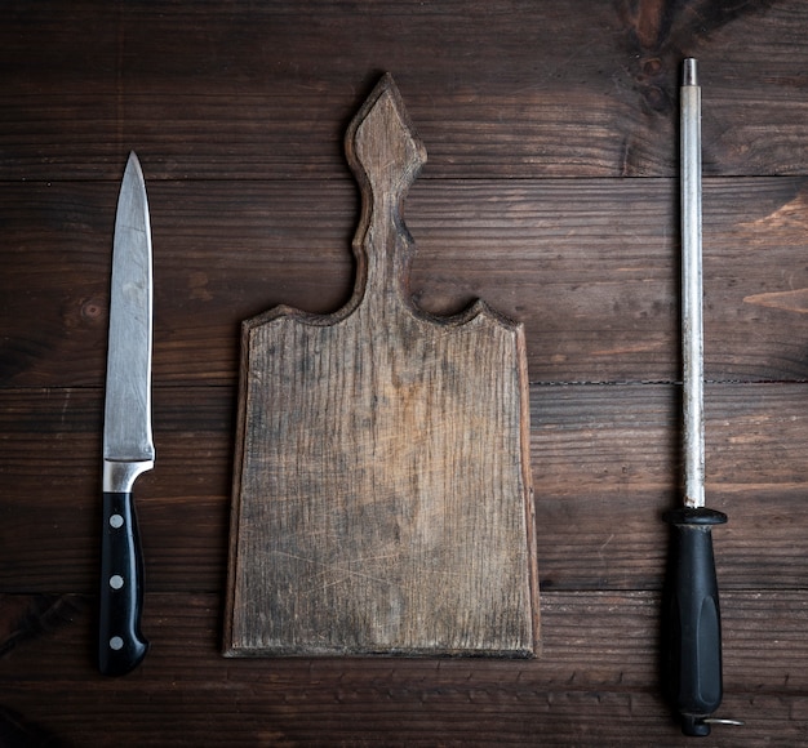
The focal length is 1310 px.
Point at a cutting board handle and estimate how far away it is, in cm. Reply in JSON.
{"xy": [383, 195], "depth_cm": 76.0}
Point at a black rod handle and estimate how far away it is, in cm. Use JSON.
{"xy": [692, 620], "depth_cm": 72.9}
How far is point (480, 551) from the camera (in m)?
0.748
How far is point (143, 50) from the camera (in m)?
0.778
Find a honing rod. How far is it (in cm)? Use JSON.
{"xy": [695, 519], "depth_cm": 73.2}
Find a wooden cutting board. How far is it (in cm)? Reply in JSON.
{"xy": [383, 457], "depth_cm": 75.3}
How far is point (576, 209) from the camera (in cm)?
77.2
